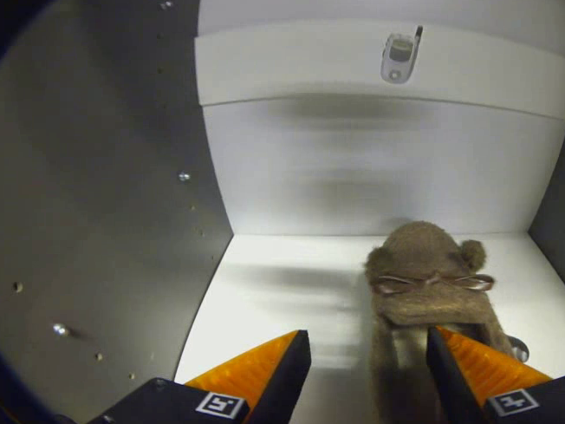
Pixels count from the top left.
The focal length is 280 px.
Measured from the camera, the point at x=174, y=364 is 6.8 in away.
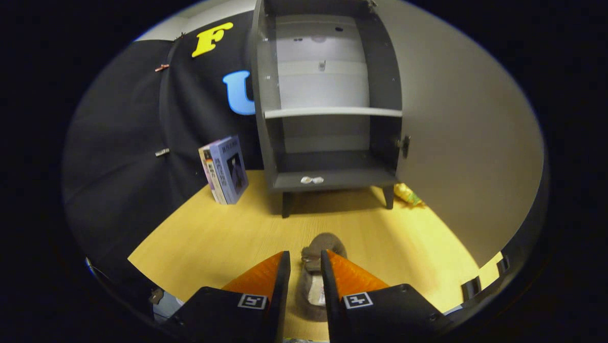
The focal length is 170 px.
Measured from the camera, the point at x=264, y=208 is 21.0 in away.
